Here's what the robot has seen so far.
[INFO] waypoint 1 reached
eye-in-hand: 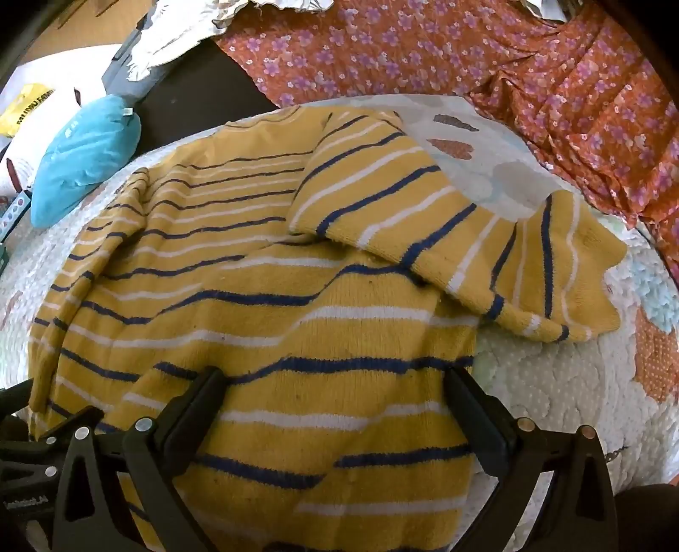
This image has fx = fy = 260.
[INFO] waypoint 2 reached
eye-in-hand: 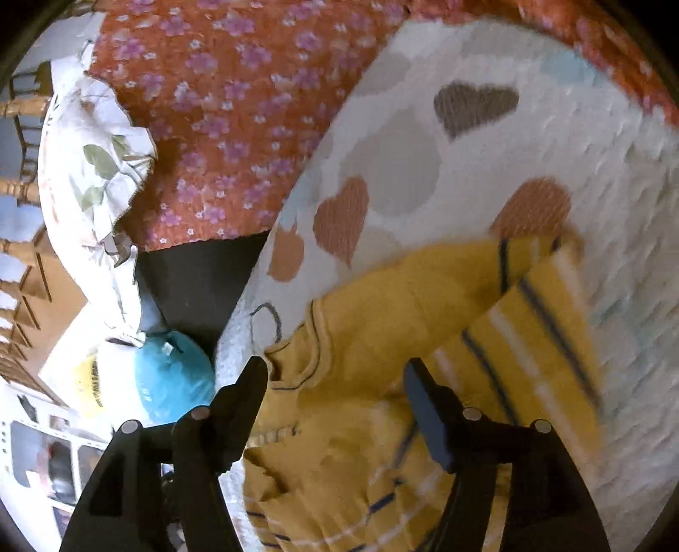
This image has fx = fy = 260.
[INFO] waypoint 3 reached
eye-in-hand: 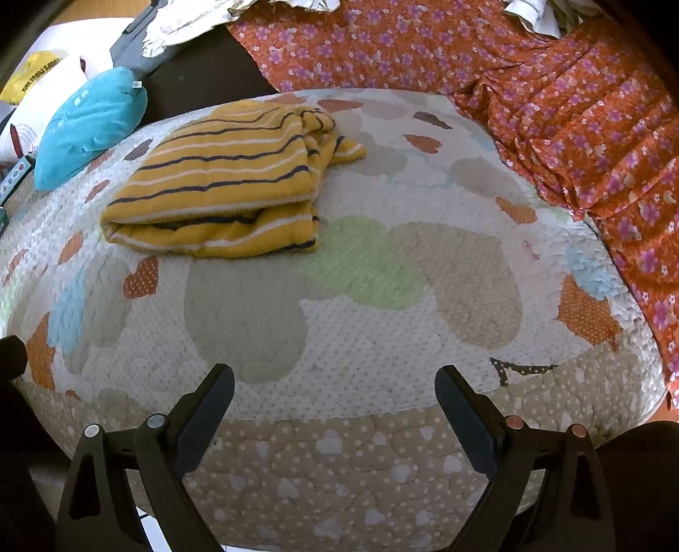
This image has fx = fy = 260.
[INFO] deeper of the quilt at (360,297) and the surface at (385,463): quilt at (360,297)
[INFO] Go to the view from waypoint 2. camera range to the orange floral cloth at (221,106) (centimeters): 23.9
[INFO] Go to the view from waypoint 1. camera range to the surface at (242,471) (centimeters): 6.4
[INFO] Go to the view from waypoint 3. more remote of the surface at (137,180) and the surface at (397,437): surface at (137,180)
